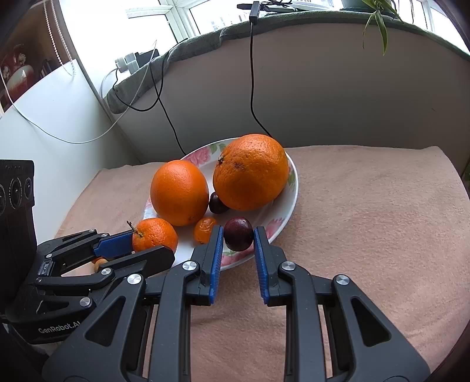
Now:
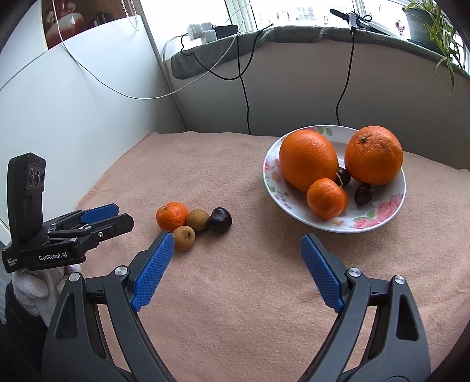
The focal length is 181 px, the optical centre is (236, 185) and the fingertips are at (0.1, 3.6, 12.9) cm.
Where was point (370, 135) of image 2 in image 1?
[228, 153]
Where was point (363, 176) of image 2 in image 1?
[225, 203]
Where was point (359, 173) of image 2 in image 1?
[221, 200]
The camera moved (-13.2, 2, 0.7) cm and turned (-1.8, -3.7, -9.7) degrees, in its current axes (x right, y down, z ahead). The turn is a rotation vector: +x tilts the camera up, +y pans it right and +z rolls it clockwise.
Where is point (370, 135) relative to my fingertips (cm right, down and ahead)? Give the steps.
Match in image 1: (228, 153)
Lens distortion: too large to triangulate
Depth by eye ≈ 14.5 cm
Right of the camera ≈ 14.0 cm
Down from the camera ≈ -5.2 cm
From the fingertips = (right, down, depth) - fingertips = (14.0, -5.2, 14.5) - (0.1, 3.6, 12.9) = (13.9, -8.8, 1.6) cm
Between the fingers? no
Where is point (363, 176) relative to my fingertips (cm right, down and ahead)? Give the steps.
Match in image 1: (225, 203)
Lens distortion: too large to triangulate
Depth by eye ≈ 15.3 cm
Right of the camera ≈ 13.1 cm
Down from the camera ≈ -1.0 cm
From the fingertips = (right, down, depth) - fingertips = (13.1, -1.0, 15.3) - (0.1, 3.6, 12.9) = (13.0, -4.6, 2.4) cm
Between the fingers? no
